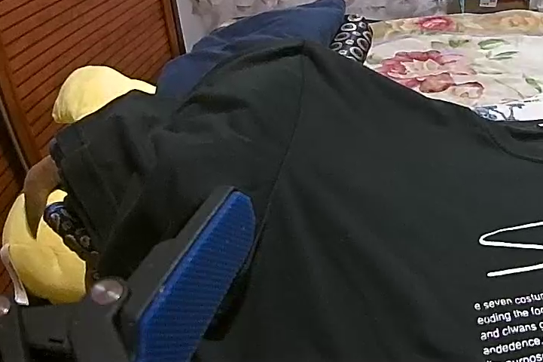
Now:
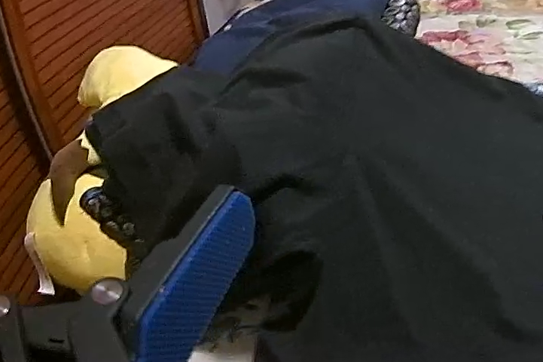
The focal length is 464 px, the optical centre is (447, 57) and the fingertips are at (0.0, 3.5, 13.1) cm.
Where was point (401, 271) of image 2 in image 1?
[330, 292]
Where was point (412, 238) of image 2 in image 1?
[344, 260]
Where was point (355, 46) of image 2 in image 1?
[300, 72]
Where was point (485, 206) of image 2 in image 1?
[421, 229]
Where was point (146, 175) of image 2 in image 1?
[98, 192]
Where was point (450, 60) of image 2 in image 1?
[395, 86]
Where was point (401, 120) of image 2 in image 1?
[344, 145]
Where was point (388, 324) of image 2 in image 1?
[311, 342]
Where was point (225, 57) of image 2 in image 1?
[183, 80]
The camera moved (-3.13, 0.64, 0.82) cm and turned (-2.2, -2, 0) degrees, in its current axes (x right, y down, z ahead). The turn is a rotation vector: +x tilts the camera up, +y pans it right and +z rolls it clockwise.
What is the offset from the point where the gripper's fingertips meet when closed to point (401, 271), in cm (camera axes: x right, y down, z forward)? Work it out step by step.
Same point in image 1: (330, 292)
Lens distortion: too large to triangulate
Depth ≈ 22.1 cm
Right of the camera ≈ -2.4 cm
Down from the camera ≈ 11.1 cm
Offset = (right, down, depth) - fingertips = (-2.4, 11.1, 22.1) - (0.0, 3.5, 13.1) = (-2.4, 7.6, 9.0) cm
Would the fingertips close on that exact spot? no
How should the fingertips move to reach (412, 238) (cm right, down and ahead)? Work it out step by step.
Same point in image 1: (344, 260)
Lens distortion: too large to triangulate
Depth ≈ 23.8 cm
Right of the camera ≈ -1.9 cm
Down from the camera ≈ 9.8 cm
Offset = (right, down, depth) - fingertips = (-1.9, 9.8, 23.8) - (0.0, 3.5, 13.1) = (-1.9, 6.3, 10.7) cm
Would the fingertips close on that exact spot? no
